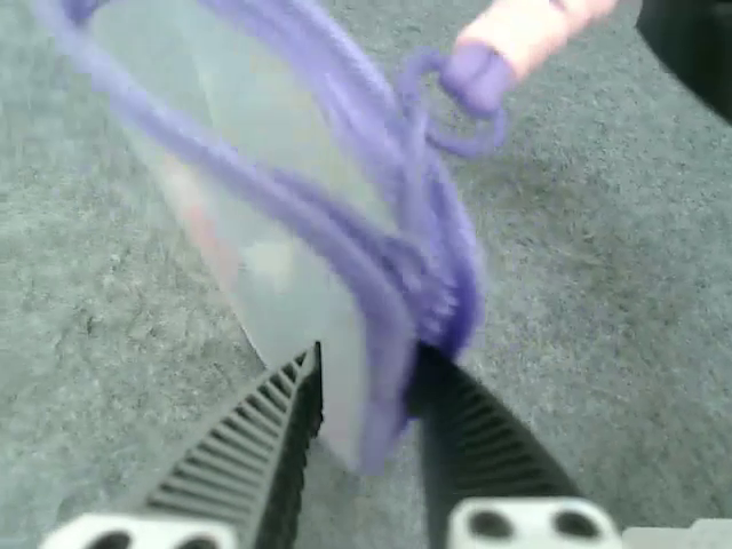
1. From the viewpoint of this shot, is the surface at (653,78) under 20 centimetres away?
No
